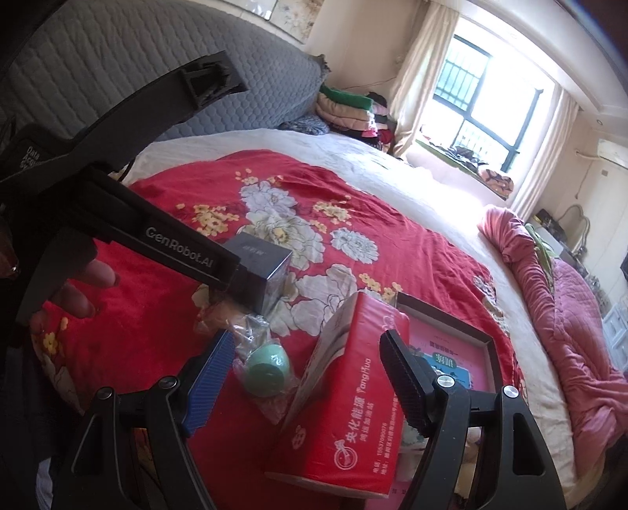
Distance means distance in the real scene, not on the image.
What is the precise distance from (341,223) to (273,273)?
0.317 meters

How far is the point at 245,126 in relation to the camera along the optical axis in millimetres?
1005

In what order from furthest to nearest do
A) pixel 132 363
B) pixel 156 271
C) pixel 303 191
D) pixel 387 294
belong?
1. pixel 303 191
2. pixel 387 294
3. pixel 156 271
4. pixel 132 363

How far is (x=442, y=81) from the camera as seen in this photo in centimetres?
227.3

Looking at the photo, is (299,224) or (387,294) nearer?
(387,294)

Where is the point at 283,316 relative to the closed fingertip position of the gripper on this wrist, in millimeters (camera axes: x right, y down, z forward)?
(-32, 22, 162)

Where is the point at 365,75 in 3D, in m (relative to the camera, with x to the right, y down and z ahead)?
(0.641, -2.199, 2.060)

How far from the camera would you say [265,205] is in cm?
49.5

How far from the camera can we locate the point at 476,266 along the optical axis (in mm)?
601

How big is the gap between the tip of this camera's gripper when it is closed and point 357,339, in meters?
0.074

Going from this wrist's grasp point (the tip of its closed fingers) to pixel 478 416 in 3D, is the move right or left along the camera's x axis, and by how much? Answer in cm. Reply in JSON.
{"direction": "right", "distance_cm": 5.8}

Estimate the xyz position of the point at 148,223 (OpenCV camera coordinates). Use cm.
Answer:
(-6.1, -1.7, 7.6)

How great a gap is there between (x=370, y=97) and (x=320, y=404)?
2.902m

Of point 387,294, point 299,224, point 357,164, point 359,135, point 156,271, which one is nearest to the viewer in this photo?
point 156,271

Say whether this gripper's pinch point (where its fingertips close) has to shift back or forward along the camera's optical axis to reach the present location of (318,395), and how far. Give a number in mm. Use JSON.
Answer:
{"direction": "forward", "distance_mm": 27}

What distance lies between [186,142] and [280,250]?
647 mm

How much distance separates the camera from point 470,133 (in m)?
2.537

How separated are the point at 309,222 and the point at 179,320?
32.5 cm

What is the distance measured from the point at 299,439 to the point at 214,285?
0.112m

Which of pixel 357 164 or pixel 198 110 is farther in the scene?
pixel 357 164

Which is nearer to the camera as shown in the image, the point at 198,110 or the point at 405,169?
the point at 198,110

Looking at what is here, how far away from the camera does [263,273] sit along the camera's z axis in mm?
247

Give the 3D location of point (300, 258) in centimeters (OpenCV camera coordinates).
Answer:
(-1.4, -1.6, 38.7)

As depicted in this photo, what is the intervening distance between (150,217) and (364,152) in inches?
59.94

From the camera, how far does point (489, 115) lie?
2.236 metres

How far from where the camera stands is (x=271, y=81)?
997 mm

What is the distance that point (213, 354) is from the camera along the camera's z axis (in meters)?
0.094
